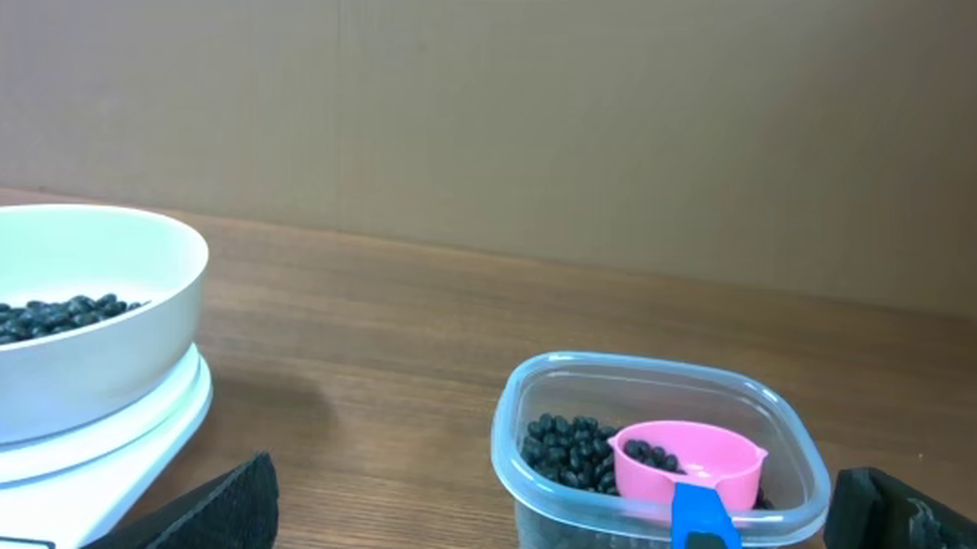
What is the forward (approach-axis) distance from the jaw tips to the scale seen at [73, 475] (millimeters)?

~136 mm

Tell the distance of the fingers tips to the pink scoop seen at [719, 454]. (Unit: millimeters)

~241 mm

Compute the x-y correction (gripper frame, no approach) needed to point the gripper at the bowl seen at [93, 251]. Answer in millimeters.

292 mm left; 62 mm down

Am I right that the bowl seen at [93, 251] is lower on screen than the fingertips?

no

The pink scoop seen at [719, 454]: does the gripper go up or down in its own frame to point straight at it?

down

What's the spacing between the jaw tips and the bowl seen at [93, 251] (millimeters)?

~395 mm

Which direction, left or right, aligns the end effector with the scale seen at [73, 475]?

left

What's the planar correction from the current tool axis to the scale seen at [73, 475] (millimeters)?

231 mm left; 127 mm down

